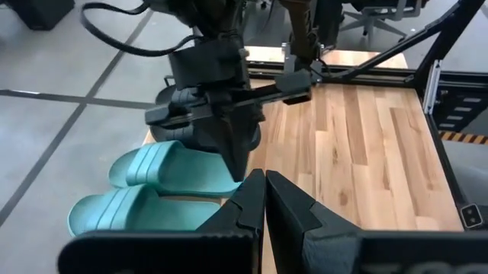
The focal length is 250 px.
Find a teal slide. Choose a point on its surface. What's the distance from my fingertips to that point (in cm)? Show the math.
Where the fingertips would meet: at (268, 182), depth: about 11.0 cm
Teal slide: at (184, 171), depth: about 46.6 cm
Ahead = object depth - fingertip depth = 46.6 - 11.0 = 35.6 cm
Right of the fingertips: about -12.6 cm
Down from the fingertips: about 4.2 cm
Total distance = sqrt(ahead^2 + right^2 + down^2) = sqrt(35.6^2 + (-12.6)^2 + 4.2^2) = 38.0 cm
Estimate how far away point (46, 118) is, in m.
2.016
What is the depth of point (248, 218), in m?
0.064
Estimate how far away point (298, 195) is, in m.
0.079
